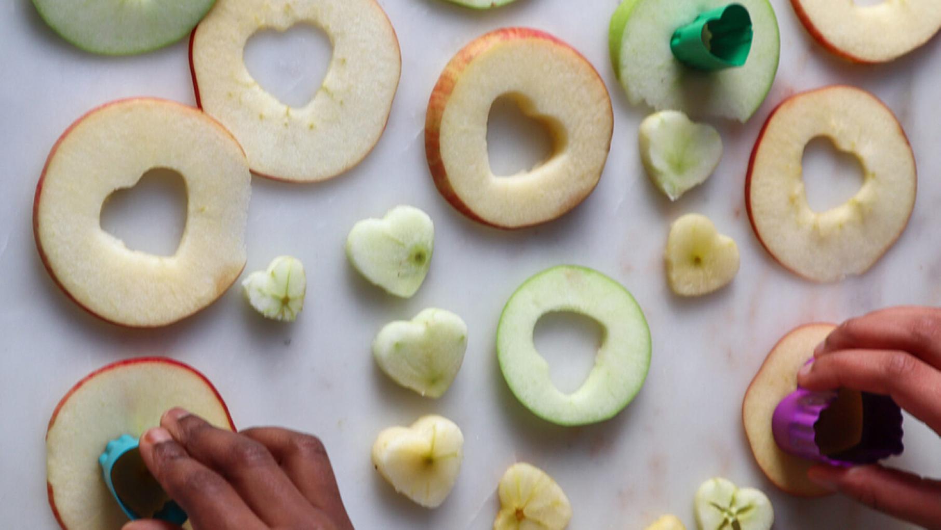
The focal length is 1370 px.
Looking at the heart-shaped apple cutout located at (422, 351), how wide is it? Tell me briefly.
To grasp the heart-shaped apple cutout located at (422, 351), the gripper must open about 30 mm.
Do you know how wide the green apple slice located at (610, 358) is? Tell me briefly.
The green apple slice located at (610, 358) has a width of 52 mm.
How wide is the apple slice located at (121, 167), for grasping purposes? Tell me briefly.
The apple slice located at (121, 167) is roughly 71 mm across.
